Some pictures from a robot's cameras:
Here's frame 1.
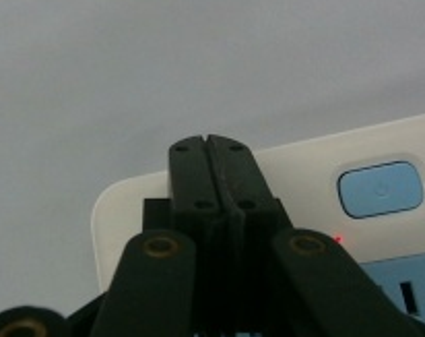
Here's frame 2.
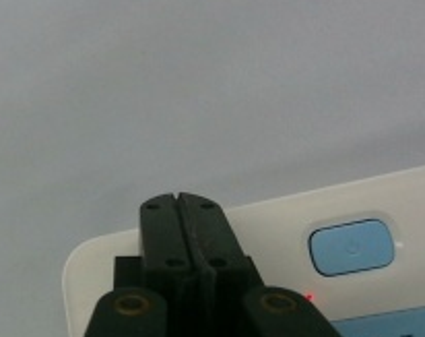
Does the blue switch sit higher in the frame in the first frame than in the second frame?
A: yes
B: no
A
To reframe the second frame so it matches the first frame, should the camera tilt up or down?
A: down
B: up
A
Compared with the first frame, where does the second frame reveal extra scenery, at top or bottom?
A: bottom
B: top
B
